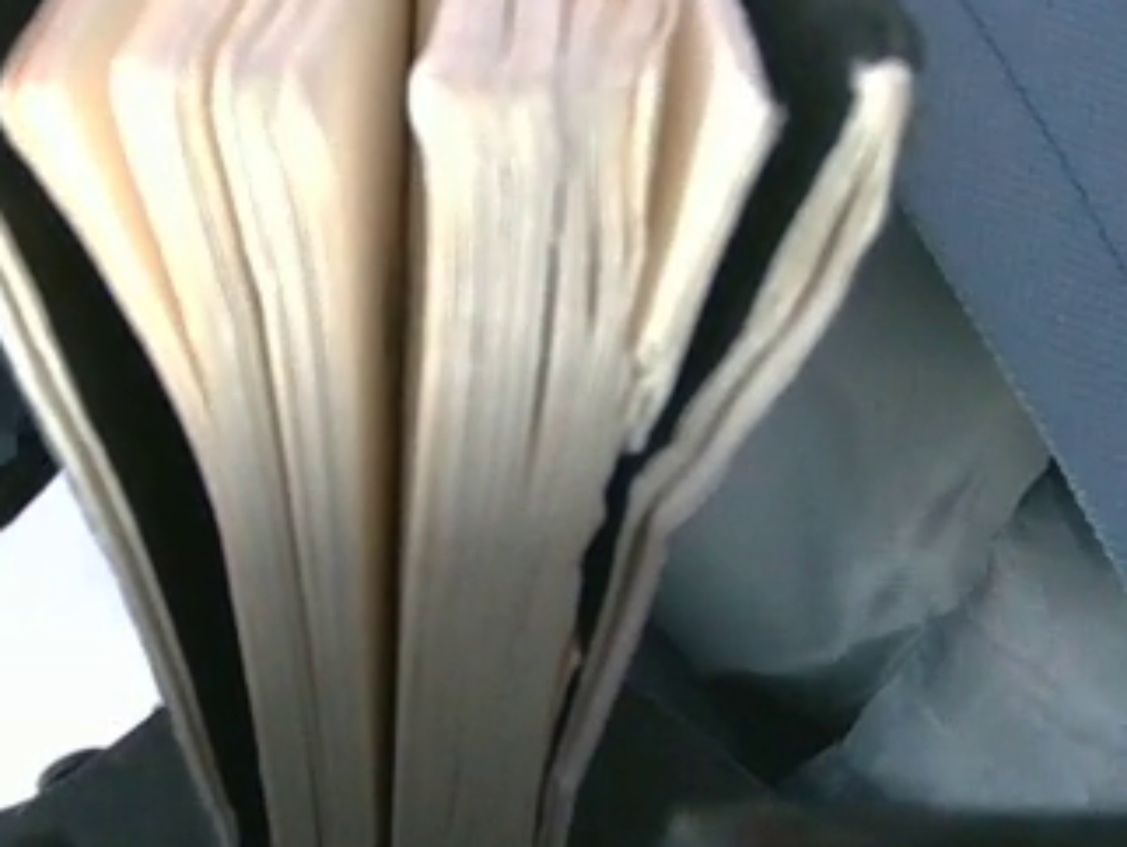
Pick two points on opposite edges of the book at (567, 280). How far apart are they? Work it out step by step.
True span ~ 3.8 cm
Opposite edges: (68, 479), (894, 150)
Span in the image = sqrt((894 - 68)**2 + (479 - 150)**2) = 889 px
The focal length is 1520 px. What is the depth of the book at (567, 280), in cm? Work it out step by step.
Distance = focal length * true span / span in the image = 1520 * 3.8 / 889 = 6.5 cm
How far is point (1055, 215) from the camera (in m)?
0.133
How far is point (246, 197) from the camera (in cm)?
6.1
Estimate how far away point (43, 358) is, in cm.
6.4
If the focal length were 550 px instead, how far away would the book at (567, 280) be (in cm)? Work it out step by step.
Distance = focal length * true span / span in the image = 550 * 3.8 / 889 = 2.4 cm
